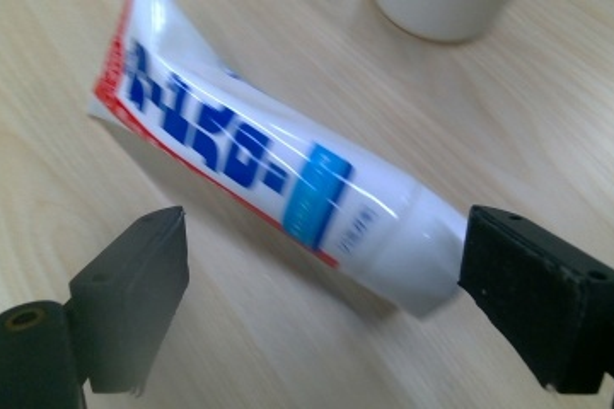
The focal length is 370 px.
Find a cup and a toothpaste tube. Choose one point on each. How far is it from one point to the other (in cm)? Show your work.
Cup: at (440, 21), depth ≈ 16.9 cm
Toothpaste tube: at (360, 213), depth ≈ 10.6 cm
Difference in the image plane ≈ 9.9 cm
Depth difference = 16.9 - 10.6 = 6.3 cm
Distance = sqrt(difference in the image plane^2 + depth difference^2) = sqrt(9.9^2 + 6.3^2) = 11.7 cm
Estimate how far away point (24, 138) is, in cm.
15.1
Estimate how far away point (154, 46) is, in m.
0.119
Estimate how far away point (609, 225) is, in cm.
15.5
